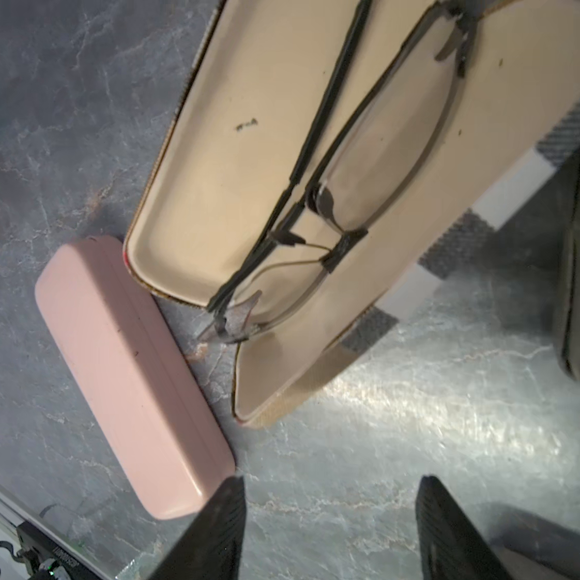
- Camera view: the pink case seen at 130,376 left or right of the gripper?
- left
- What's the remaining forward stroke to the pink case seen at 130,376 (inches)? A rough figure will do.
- approx. 4 in
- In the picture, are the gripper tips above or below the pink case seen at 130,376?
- below
